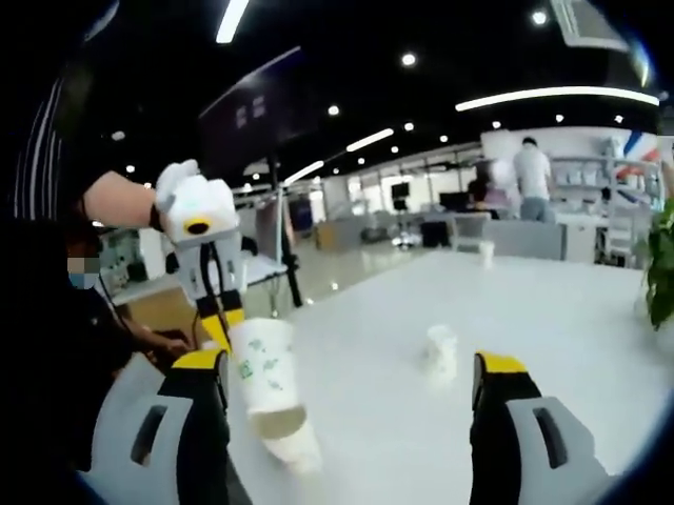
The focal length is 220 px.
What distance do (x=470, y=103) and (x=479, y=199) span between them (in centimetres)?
199.8

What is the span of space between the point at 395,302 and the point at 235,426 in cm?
54.2

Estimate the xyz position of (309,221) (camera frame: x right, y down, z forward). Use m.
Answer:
(-0.989, -0.890, 5.632)

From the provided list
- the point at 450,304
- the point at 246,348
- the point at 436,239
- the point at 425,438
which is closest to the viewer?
the point at 246,348

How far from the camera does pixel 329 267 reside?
14.460 feet

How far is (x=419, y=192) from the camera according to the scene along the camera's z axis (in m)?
5.375

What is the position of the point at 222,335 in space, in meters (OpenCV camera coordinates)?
(-0.129, 0.081, 0.194)

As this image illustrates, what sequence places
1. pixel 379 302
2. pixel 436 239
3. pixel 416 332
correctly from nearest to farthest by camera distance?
pixel 416 332
pixel 379 302
pixel 436 239

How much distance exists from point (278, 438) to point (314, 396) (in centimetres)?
19.3

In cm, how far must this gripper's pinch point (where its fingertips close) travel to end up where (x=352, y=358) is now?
34.1

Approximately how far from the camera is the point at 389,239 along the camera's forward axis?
18.352ft

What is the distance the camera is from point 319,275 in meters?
4.021

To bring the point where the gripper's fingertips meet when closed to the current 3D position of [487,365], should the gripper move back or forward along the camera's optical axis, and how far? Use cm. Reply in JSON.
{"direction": "back", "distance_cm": 4.8}

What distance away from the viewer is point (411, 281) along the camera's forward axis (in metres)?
0.813

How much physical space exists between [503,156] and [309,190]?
4767 millimetres

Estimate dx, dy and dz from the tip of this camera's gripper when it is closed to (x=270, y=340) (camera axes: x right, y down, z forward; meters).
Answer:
(-0.081, 0.020, 0.054)

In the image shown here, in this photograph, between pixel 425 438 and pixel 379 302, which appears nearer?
pixel 425 438

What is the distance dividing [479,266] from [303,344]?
755mm

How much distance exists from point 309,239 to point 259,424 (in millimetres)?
5672

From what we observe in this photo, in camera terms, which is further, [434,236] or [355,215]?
[355,215]

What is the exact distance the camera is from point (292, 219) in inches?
222.18

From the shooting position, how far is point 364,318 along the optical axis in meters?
0.594

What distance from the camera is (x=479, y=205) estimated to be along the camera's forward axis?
189.0 cm

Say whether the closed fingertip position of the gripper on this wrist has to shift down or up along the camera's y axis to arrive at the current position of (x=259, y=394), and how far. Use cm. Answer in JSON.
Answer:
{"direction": "down", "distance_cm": 6.1}

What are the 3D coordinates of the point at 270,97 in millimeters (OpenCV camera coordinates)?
(-241, -494, 535)

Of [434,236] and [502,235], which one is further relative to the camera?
[434,236]

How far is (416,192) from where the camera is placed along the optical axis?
17.740ft
